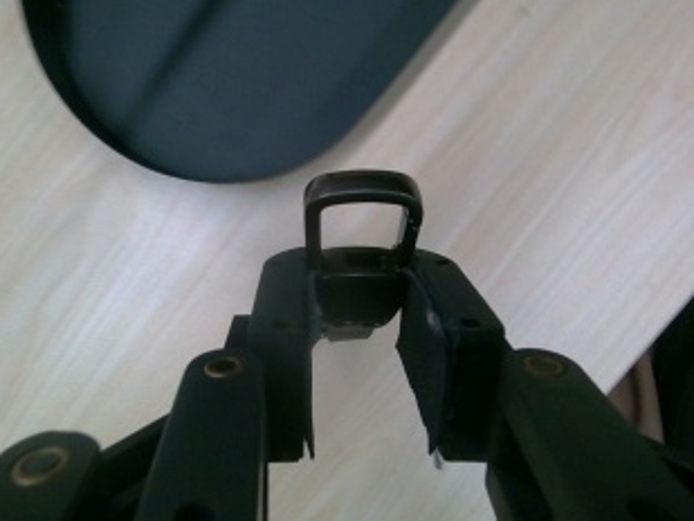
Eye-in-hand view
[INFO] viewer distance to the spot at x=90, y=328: 221 millimeters.
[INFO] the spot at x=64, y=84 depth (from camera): 198 millimeters.
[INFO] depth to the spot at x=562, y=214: 238 millimeters.
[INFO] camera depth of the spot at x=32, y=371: 220 millimeters.
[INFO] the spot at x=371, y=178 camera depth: 94 millimeters.
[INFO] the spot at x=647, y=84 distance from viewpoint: 235 millimeters.
